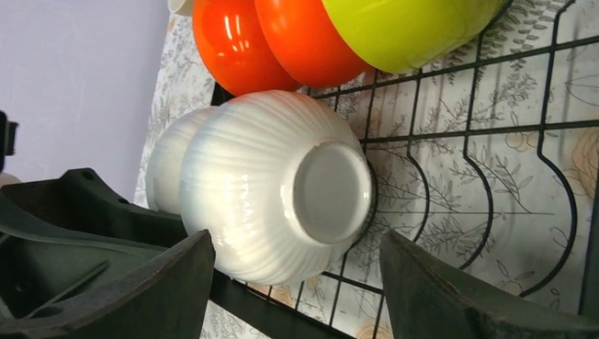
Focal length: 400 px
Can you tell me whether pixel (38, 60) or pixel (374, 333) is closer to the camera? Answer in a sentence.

The nearer one is pixel (374, 333).

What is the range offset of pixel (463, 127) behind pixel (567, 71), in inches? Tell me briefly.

1.5 inches behind.

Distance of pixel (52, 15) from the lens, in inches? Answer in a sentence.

It's roughly 28.3 inches from the lens.

